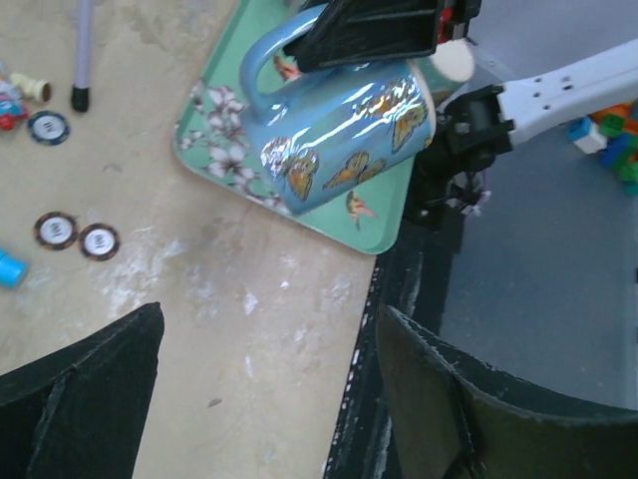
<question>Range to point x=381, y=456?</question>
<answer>0.489 metres.</answer>
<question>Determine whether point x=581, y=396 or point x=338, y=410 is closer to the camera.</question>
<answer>Point x=338, y=410.</answer>
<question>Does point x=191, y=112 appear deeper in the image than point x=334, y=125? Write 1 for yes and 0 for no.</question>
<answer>1</answer>
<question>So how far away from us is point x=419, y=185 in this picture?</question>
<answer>0.612 metres.</answer>
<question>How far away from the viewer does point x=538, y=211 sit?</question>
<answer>0.727 metres.</answer>
